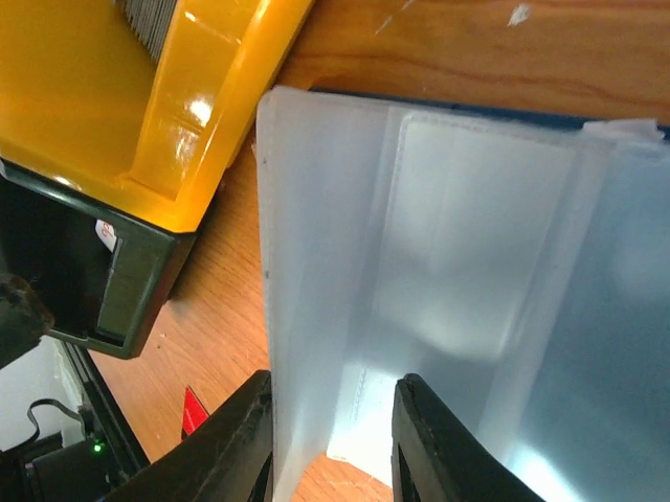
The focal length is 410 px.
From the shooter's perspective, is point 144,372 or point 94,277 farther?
point 144,372

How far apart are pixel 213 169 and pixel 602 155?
0.355ft

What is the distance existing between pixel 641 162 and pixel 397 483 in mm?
82

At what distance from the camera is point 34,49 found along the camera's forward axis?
0.16 m

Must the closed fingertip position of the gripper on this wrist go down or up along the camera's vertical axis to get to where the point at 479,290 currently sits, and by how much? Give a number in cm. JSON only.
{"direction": "up", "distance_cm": 2.2}

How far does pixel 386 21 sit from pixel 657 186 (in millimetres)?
78

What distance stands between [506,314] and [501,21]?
0.07m

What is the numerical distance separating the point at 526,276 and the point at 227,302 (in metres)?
0.14

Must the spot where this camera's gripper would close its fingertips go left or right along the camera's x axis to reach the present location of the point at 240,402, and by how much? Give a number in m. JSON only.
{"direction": "left", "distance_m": 0.018}

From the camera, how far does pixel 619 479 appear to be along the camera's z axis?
8.6 cm

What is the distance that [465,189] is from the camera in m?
0.10

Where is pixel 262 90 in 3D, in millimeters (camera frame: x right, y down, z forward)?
(-21, -45, 117)

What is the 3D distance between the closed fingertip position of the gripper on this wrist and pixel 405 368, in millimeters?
32

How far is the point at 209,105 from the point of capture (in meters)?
0.12

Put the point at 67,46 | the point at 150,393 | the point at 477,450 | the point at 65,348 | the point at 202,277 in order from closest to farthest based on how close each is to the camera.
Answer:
1. the point at 477,450
2. the point at 67,46
3. the point at 202,277
4. the point at 150,393
5. the point at 65,348

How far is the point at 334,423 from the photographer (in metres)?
0.14

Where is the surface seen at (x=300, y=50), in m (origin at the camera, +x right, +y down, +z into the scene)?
(-0.011, -0.067, 0.139)

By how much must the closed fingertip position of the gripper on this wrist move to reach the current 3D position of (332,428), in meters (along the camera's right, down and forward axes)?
(-0.002, 0.030, 0.047)

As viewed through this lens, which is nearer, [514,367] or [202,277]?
[514,367]

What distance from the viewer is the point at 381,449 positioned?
0.13 metres

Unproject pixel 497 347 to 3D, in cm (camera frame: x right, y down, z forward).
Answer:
(4.0, 2.4, 10.1)

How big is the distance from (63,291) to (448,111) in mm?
227

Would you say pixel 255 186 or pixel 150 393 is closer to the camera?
pixel 255 186

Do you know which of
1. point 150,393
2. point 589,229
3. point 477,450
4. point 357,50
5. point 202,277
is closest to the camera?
point 477,450

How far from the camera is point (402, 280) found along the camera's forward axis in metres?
0.12

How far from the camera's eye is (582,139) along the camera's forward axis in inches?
3.23

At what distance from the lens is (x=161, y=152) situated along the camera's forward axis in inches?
5.15
